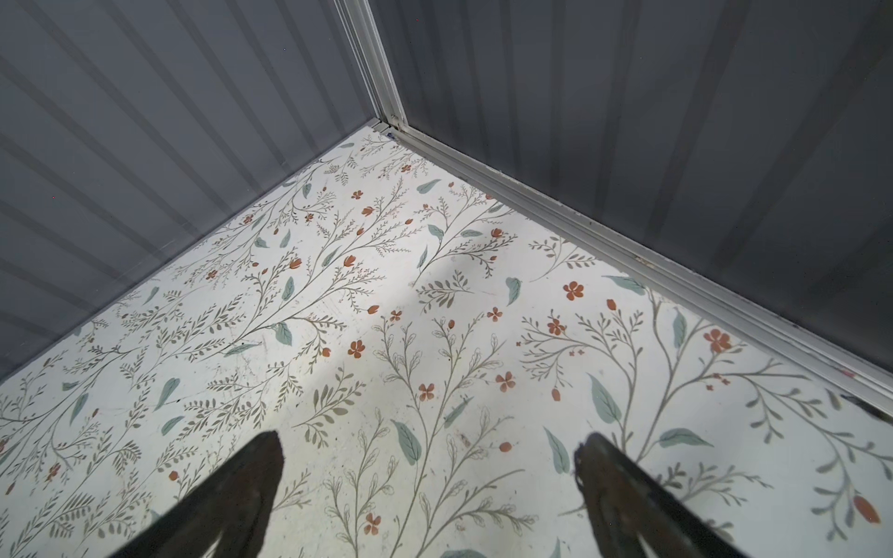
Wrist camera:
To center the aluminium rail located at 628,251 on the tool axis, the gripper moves 19.6 cm right and 3.2 cm down.
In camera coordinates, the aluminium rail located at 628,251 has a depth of 30.3 cm.
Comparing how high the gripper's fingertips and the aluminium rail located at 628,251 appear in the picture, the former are lower.
